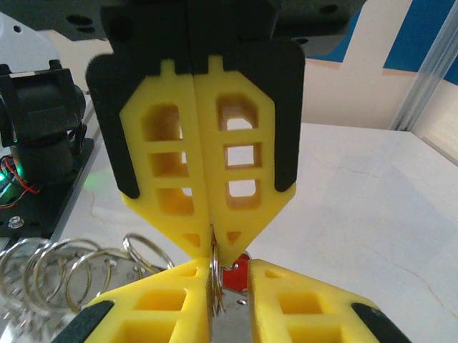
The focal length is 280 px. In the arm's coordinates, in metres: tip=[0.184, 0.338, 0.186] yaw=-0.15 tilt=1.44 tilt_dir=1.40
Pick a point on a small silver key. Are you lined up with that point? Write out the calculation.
Small silver key: at (216, 286)
Where the gripper would land, going straight down: (231, 271)
Offset right in the image ~ -0.005 m
Offset up in the image ~ -0.007 m
Image right, in the arm's axes = (cos(yaw), sin(yaw)) = (cos(-0.15), sin(-0.15)) = (0.989, -0.149)
Image up, in the arm's axes = (-sin(yaw), cos(yaw)) = (0.149, 0.989)
Move = offset right * image right + offset up * image up = -0.005 * (0.989, -0.149) + (-0.007) * (0.149, 0.989) = (-0.006, -0.006) m
Goal = tip + move = (0.184, 0.338) + (-0.006, -0.006) = (0.178, 0.332) m
Length of the move = sqrt((-0.006)**2 + (-0.006)**2) = 0.008 m
Lined up (within 0.02 m)? 0.008 < 0.02, so yes
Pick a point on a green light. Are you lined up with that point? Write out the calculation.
Green light: at (18, 170)
Where the gripper would land, going straight down: (231, 271)
Offset right in the image ~ -0.235 m
Offset up in the image ~ 0.215 m
Image right, in the arm's axes = (cos(yaw), sin(yaw)) = (cos(-0.15), sin(-0.15)) = (0.989, -0.149)
Image up, in the arm's axes = (-sin(yaw), cos(yaw)) = (0.149, 0.989)
Move = offset right * image right + offset up * image up = -0.235 * (0.989, -0.149) + 0.215 * (0.149, 0.989) = (-0.200, 0.248) m
Goal = tip + move = (0.184, 0.338) + (-0.200, 0.248) = (-0.016, 0.586) m
Length of the move = sqrt((-0.200)**2 + 0.248**2) = 0.319 m
Lined up (within 0.02 m)? 0.319 >= 0.02, so no
